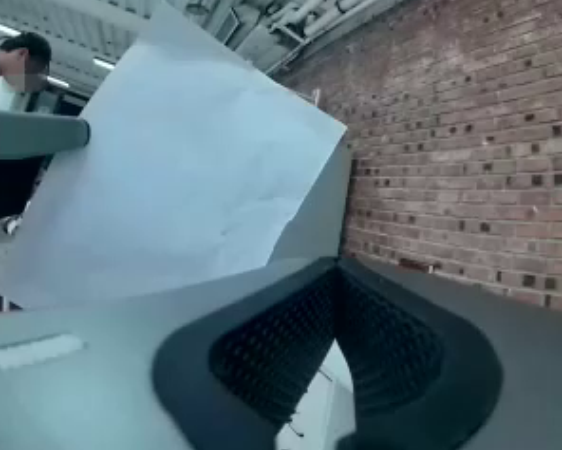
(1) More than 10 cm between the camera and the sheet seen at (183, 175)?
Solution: yes
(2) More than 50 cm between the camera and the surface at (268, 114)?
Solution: no
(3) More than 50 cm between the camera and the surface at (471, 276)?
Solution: yes
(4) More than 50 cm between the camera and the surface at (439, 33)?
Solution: yes
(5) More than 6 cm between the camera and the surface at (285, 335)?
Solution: yes
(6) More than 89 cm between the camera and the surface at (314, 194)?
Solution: yes
